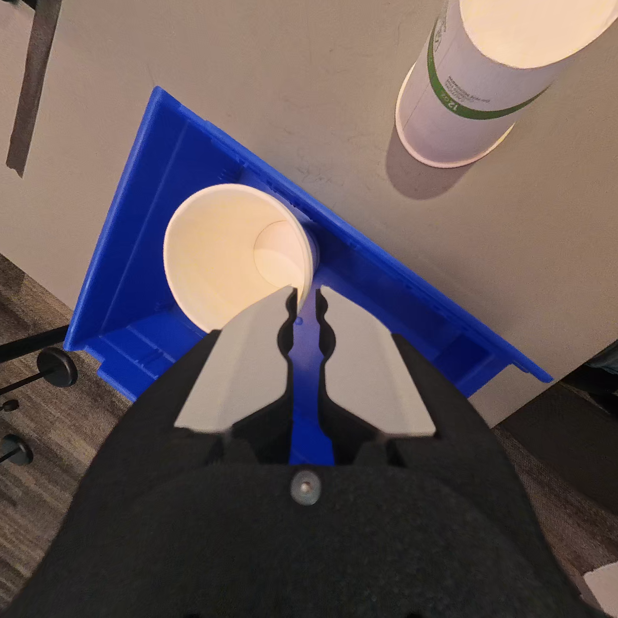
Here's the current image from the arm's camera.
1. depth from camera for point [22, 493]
192.4 cm.
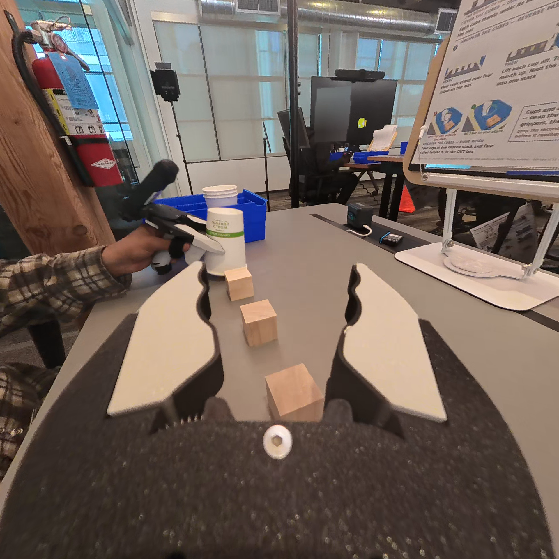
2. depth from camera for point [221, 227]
40.8 cm.
